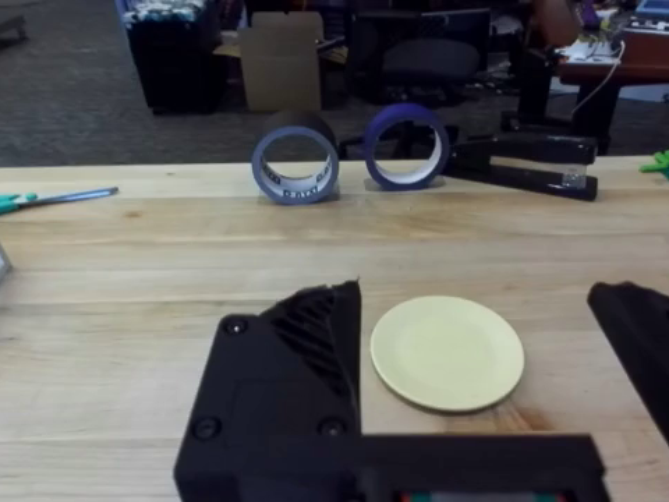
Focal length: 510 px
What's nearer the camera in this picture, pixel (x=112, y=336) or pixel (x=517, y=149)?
pixel (x=112, y=336)
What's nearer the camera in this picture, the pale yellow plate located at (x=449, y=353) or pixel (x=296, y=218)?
the pale yellow plate located at (x=449, y=353)
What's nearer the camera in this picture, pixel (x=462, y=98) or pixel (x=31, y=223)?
pixel (x=31, y=223)
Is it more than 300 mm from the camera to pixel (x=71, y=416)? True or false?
true
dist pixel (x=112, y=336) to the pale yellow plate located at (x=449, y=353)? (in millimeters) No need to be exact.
271 mm
